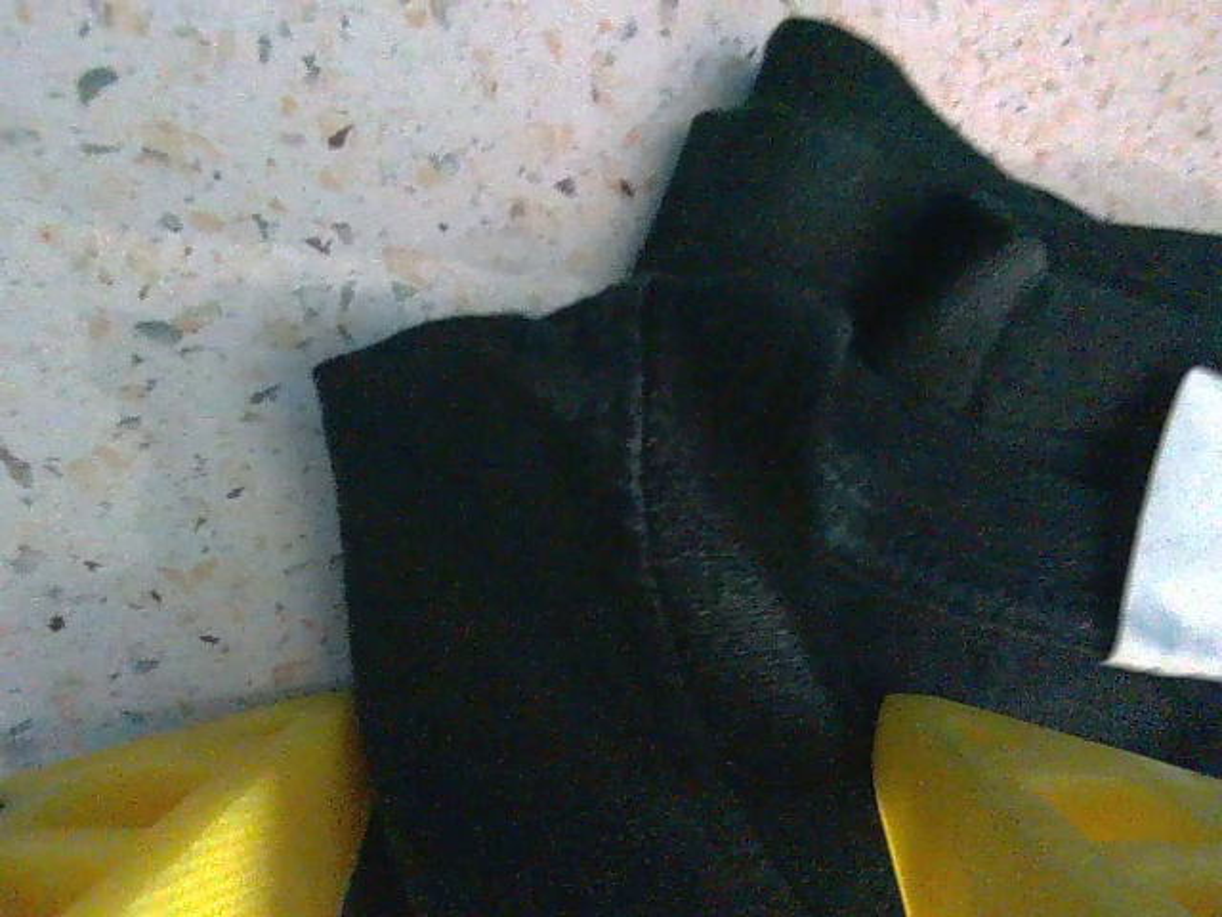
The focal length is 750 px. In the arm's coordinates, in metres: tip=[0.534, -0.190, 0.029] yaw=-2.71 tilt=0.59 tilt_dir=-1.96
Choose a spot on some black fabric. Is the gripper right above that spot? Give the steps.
Black fabric: pixel (631, 631)
Spot straight below the gripper: (620, 730)
Error right in the image: about -0.003 m
Error up in the image: about 0.017 m
Image right, in the arm's axes = (cos(yaw), sin(yaw)) = (cos(-2.71), sin(-2.71)) = (-0.908, -0.418)
Image up, in the arm's axes = (-sin(yaw), cos(yaw)) = (0.418, -0.908)
Move = error right * image right + error up * image up = -0.003 * (-0.908, -0.418) + 0.017 * (0.418, -0.908) = (0.010, -0.014) m
Goal = tip + move = (0.534, -0.190) + (0.010, -0.014) = (0.544, -0.204) m
Distance to move = sqrt(0.010^2 + (-0.014)^2) = 0.017 m
Lined up (within 0.02 m)? 0.017 < 0.02, so yes
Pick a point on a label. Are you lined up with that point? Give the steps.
Label: pixel (1175, 545)
Spot straight below the gripper: (620, 730)
Error right in the image: about 0.089 m
Error up in the image: about 0.019 m
Image right, in the arm's axes = (cos(yaw), sin(yaw)) = (cos(-2.71), sin(-2.71)) = (-0.908, -0.418)
Image up, in the arm's axes = (-sin(yaw), cos(yaw)) = (0.418, -0.908)
Move = error right * image right + error up * image up = 0.089 * (-0.908, -0.418) + 0.019 * (0.418, -0.908) = (-0.073, -0.054) m
Goal = tip + move = (0.534, -0.190) + (-0.073, -0.054) = (0.461, -0.244) m
Distance to move = sqrt((-0.073)^2 + (-0.054)^2) = 0.091 m
Lined up (within 0.02 m)? 0.091 >= 0.02, so no
